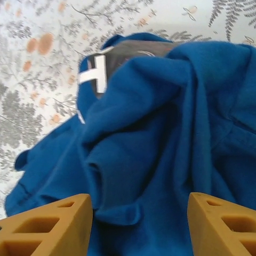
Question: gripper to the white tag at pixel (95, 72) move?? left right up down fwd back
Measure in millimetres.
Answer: 33 mm to the left, then 39 mm up, then 94 mm forward

